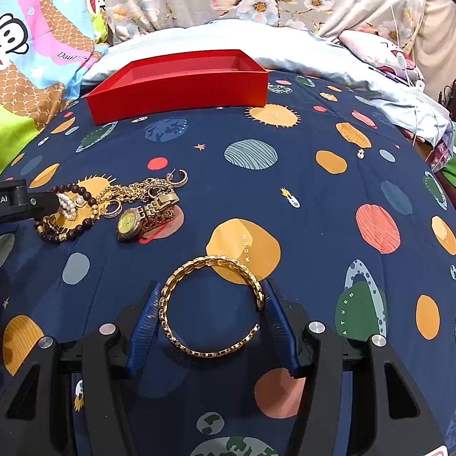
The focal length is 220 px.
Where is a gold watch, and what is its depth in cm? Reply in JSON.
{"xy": [138, 220], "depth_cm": 14.3}
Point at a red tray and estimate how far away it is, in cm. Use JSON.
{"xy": [225, 77], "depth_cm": 21.9}
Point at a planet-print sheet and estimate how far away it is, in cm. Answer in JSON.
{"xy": [305, 187], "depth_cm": 16.9}
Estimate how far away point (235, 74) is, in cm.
21.5
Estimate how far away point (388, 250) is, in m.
0.13
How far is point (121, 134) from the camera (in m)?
0.23
